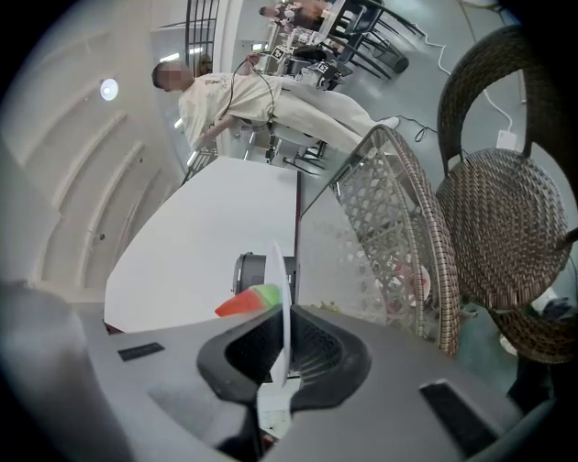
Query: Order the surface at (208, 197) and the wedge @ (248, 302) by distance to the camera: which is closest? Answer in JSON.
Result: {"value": "wedge @ (248, 302)"}
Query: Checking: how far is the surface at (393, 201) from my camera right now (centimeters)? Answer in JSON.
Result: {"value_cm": 25}
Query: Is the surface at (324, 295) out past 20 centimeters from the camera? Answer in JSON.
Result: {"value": true}
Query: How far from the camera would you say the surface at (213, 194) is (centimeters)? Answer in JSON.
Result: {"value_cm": 245}
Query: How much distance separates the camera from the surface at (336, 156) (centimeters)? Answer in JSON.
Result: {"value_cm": 181}
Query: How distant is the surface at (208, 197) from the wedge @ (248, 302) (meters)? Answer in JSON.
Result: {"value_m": 2.82}
